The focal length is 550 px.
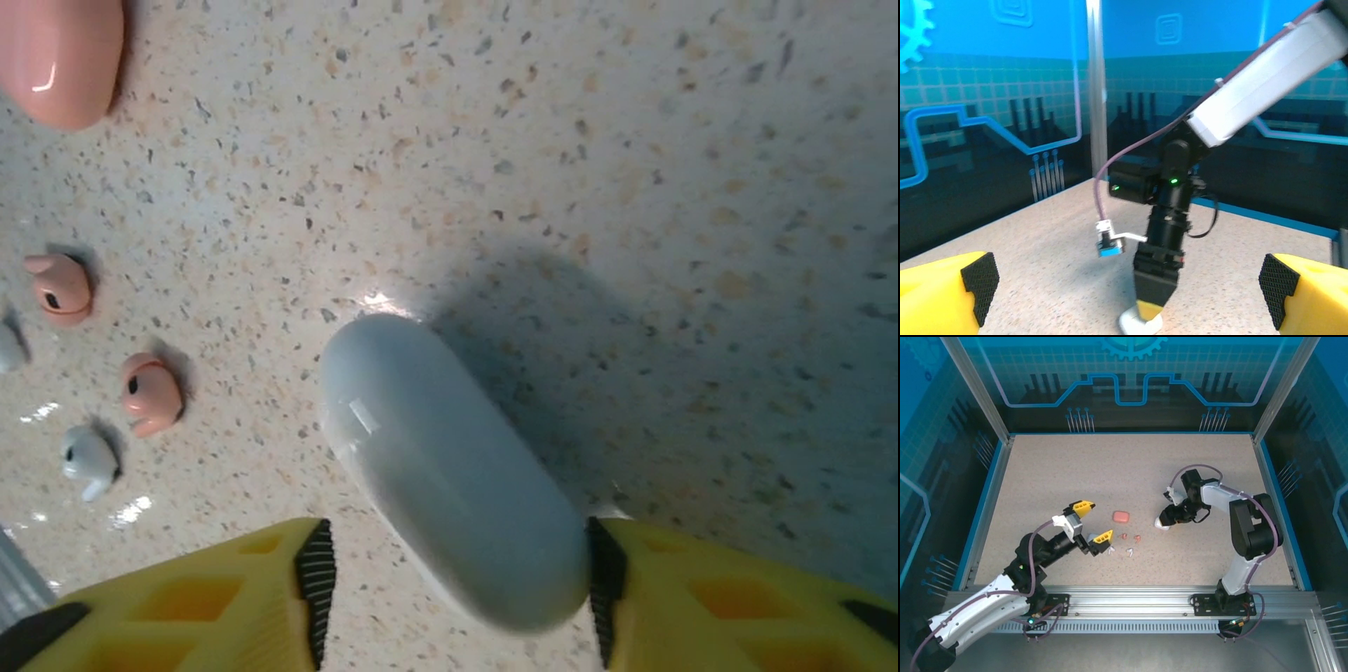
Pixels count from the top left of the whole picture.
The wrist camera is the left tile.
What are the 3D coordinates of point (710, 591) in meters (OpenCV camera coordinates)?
(0.033, 0.032, 0.069)

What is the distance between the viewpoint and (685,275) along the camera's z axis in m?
0.086

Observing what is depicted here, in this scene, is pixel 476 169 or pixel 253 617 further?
pixel 476 169

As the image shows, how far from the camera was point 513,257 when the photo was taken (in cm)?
10.0

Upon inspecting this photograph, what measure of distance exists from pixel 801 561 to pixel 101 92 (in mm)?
184

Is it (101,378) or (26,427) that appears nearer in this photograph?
(101,378)

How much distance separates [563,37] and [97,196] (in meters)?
0.147

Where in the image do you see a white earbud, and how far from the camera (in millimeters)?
(89, 458), 188 millimeters

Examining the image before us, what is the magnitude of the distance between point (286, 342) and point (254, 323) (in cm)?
1.2

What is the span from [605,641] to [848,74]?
87mm

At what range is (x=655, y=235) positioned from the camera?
86 mm

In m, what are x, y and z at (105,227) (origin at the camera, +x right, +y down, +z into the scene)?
(-0.105, -0.035, 0.166)

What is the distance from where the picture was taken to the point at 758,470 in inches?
3.42

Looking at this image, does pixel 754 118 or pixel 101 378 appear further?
pixel 101 378

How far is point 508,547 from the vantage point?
3.16 inches

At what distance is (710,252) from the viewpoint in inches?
3.26

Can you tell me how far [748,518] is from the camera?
0.089 m

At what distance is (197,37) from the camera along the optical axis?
0.127 metres

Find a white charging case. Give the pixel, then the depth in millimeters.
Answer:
[450, 476], 82 millimeters
